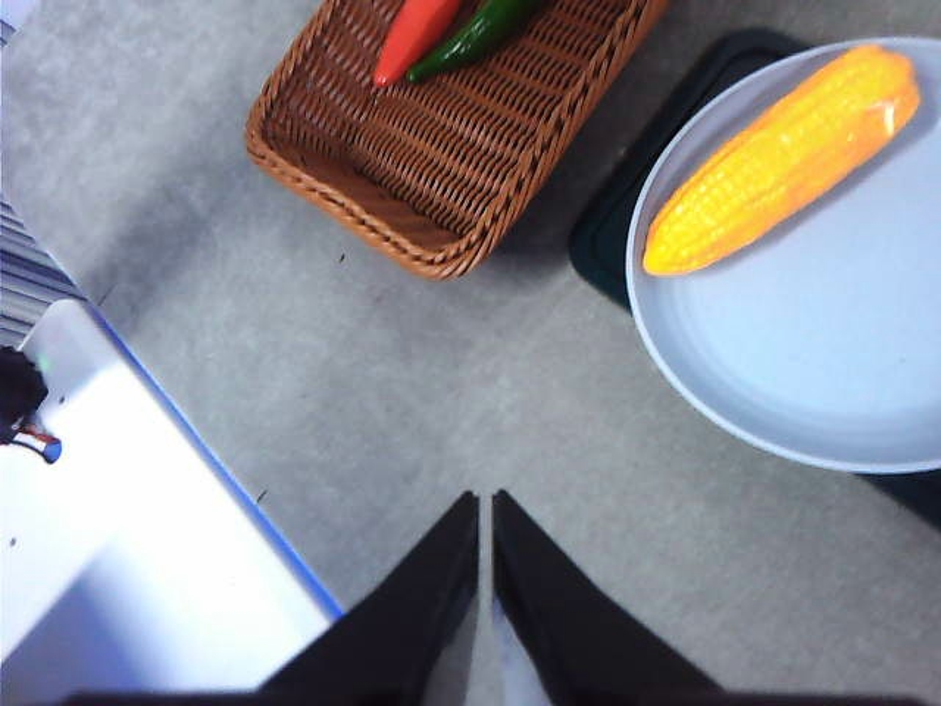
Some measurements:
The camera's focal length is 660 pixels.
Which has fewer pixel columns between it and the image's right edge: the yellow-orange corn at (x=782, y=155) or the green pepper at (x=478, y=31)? the yellow-orange corn
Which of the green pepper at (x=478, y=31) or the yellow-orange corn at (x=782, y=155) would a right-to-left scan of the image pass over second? the green pepper
